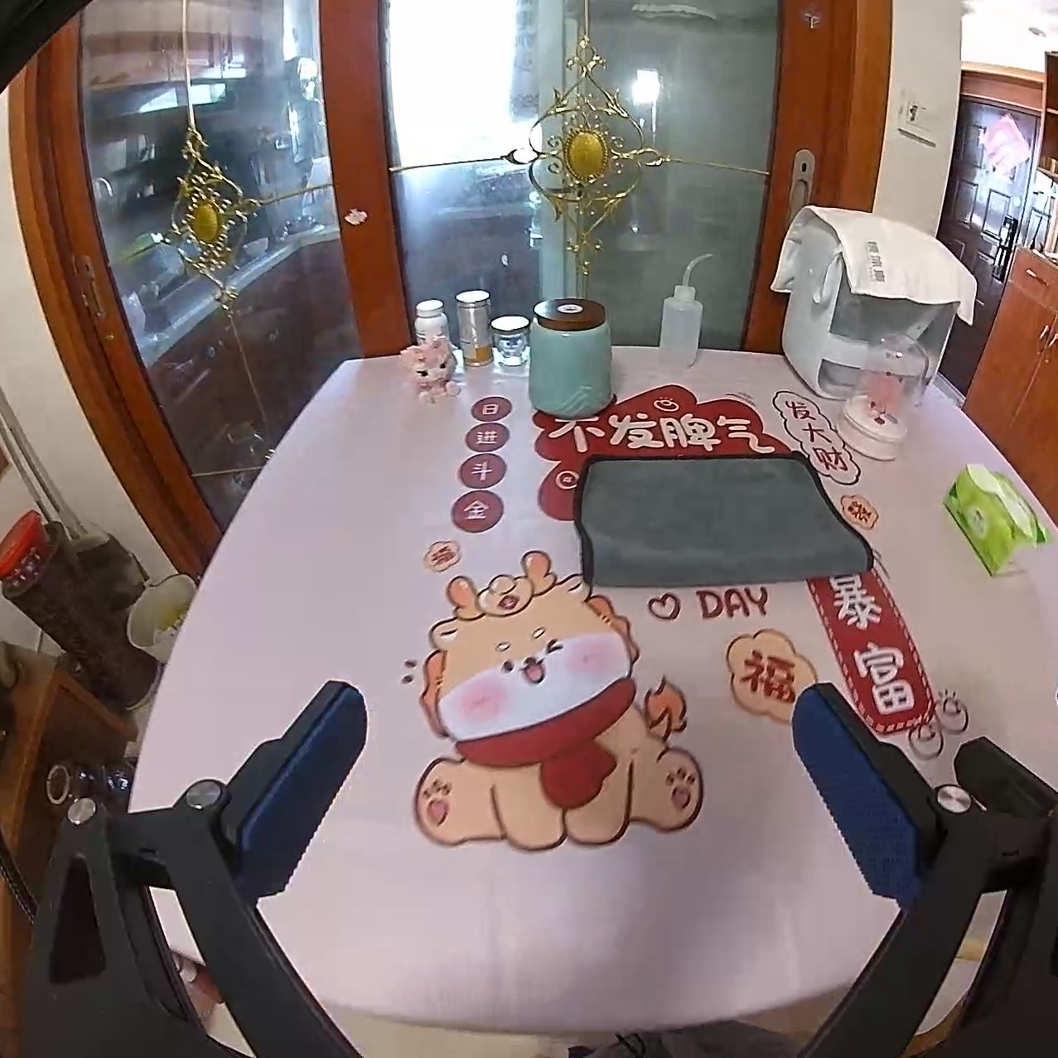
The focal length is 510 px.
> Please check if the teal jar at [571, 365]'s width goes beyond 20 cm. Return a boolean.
false
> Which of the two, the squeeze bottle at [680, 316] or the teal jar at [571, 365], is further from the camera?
squeeze bottle
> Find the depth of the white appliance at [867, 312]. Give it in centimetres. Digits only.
60.2
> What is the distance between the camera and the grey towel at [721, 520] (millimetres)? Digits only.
503
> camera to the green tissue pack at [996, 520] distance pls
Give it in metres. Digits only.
0.451
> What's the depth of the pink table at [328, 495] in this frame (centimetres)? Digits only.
55.3
